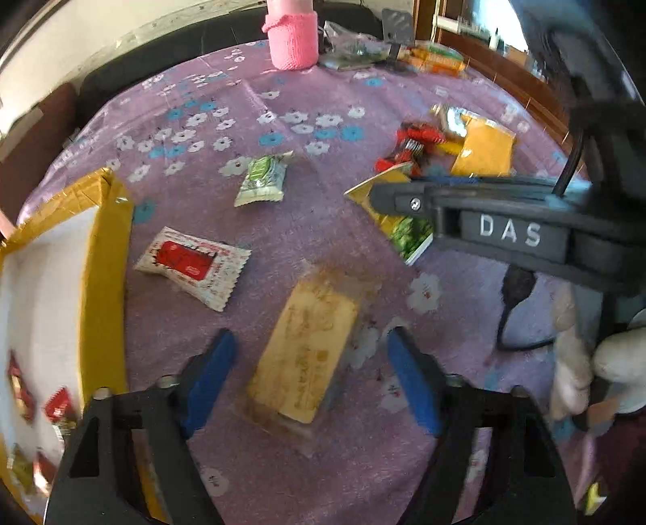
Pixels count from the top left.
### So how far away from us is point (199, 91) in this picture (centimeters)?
~28.6 centimeters.

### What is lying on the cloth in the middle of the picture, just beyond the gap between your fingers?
It is a rectangular, tan-coloured snack in a clear plastic wrapper.

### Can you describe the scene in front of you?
Assorted wrapped snacks and candies are scattered over a table covered with a purple floral cloth, with a yellow-rimmed box holding a few more on the left. My two black gripper fingers with blue pads reach in from the bottom, and another black device marked DAS is on the right.

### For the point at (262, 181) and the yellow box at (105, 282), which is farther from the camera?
The point at (262, 181).

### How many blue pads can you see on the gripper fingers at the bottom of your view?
There are two blue pads.

